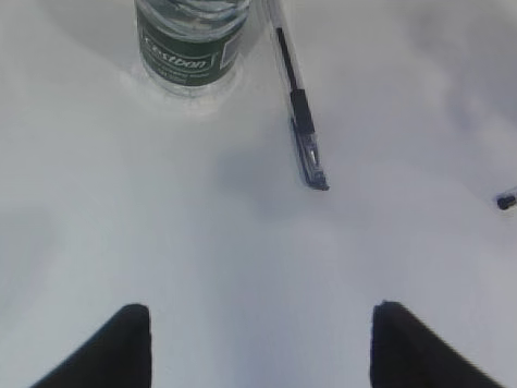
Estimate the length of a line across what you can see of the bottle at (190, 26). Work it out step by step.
True size ≈ 5.5 cm
Edges: (137, 26), (242, 26)
Apparent size = 242 - 137 = 105 px
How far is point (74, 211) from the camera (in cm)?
31.7
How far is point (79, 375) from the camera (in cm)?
8.7
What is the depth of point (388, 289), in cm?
33.6
